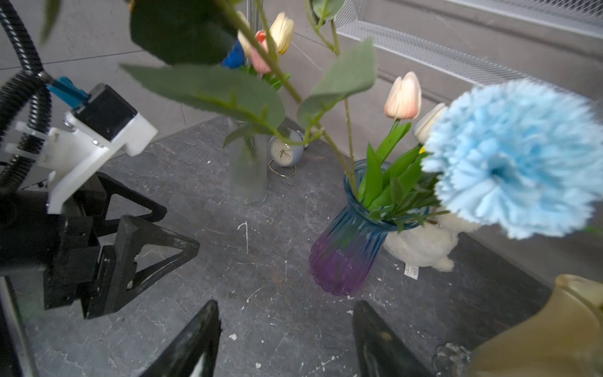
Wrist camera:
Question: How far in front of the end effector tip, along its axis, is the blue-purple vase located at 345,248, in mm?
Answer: 168 mm

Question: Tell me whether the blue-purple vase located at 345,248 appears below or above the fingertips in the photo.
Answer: above

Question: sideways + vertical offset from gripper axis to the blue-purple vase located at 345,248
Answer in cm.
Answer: 7.6 cm to the right / 11.3 cm down

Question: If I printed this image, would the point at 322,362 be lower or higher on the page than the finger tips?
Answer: lower

